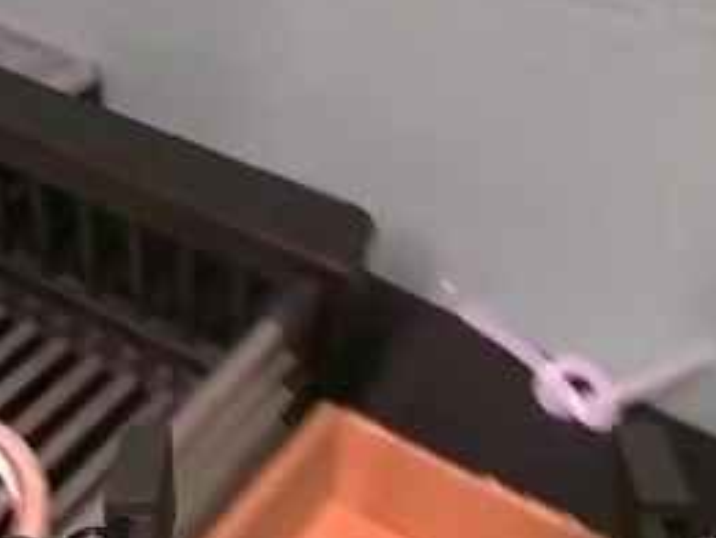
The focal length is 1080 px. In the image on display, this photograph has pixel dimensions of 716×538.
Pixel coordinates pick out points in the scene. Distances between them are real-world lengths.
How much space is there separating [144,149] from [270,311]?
0.287 feet

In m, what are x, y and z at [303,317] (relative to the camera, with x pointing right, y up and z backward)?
(-0.016, -0.014, -0.327)

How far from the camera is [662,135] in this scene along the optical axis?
0.351 metres

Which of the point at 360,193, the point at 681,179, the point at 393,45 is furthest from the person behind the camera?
the point at 360,193

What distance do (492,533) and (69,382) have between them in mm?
160

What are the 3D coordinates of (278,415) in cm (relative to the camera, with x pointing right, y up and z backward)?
(-2.5, -4.5, -34.8)

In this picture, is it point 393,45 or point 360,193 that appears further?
point 360,193

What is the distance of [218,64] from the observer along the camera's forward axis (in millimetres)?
458

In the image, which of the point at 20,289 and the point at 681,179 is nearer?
the point at 681,179

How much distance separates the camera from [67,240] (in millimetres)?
417

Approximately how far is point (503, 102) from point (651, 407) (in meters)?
0.129

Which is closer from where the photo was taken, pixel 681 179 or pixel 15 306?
pixel 681 179

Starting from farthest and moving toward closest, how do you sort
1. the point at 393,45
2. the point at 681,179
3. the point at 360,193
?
the point at 360,193
the point at 393,45
the point at 681,179

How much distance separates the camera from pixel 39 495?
349 millimetres

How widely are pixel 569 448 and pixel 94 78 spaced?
26.8cm

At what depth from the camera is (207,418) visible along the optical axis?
0.302 m

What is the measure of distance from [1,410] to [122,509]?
23.9cm

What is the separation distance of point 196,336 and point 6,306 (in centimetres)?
8.3

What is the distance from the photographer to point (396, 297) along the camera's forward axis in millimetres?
458

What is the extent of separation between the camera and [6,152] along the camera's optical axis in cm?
38.7

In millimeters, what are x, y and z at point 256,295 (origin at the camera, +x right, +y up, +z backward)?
(-34, -8, -364)

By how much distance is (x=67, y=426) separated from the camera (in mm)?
384

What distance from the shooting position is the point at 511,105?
14.99 inches
